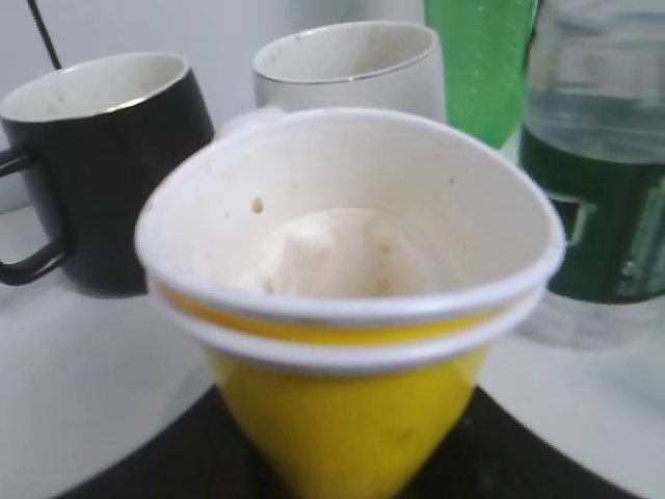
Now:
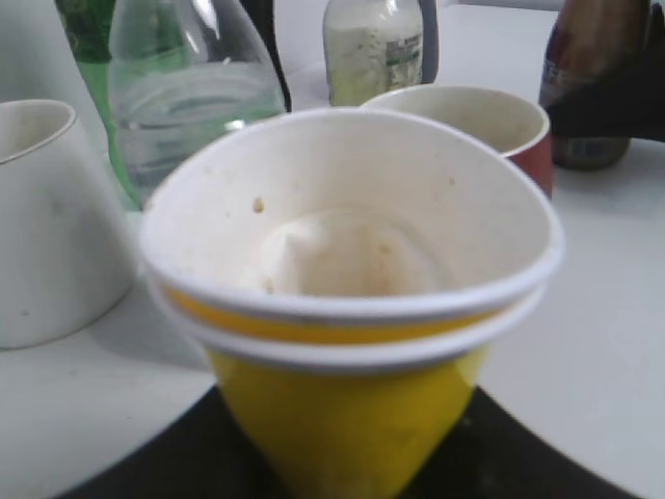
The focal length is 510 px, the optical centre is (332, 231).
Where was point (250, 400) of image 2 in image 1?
on the gripper
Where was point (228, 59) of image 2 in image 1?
out of view
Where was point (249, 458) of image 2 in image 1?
on the gripper
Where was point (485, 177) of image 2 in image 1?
moved
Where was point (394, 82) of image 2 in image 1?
out of view
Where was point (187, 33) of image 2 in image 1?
out of view
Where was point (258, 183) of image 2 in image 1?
moved
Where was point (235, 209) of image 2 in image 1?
moved
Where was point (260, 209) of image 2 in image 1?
moved
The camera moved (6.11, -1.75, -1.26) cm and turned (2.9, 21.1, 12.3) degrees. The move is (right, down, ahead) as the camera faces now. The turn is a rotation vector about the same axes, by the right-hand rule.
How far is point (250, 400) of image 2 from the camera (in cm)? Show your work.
Match in image 1: it moves with the camera, so can't triangulate
Depth ≈ 7.1 cm
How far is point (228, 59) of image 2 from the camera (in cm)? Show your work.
Match in image 1: out of view, so can't triangulate
Depth ≈ 16.7 cm
